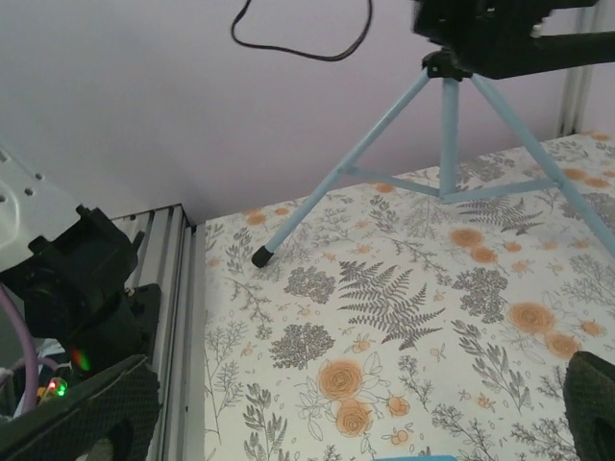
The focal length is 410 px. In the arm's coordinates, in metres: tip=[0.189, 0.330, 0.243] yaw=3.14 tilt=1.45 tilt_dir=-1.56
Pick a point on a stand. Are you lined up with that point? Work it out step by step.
Stand: at (436, 64)
Spot straight below the gripper: below the image
Offset right in the image ~ 0.074 m
Offset up in the image ~ 0.414 m
Image right, in the arm's axes = (cos(yaw), sin(yaw)) = (cos(3.14), sin(3.14)) = (-1.000, 0.002)
Image up, in the arm's axes = (-sin(yaw), cos(yaw)) = (-0.002, -1.000)
Move = offset right * image right + offset up * image up = 0.074 * (-1.000, 0.002) + 0.414 * (-0.002, -1.000) = (-0.075, -0.414) m
Target = tip + move = (0.189, 0.330) + (-0.075, -0.414) = (0.114, -0.084) m
Distance to move = sqrt((-0.075)**2 + (-0.414)**2) = 0.421 m
Lined up (within 0.02 m)? 0.421 >= 0.02, so no
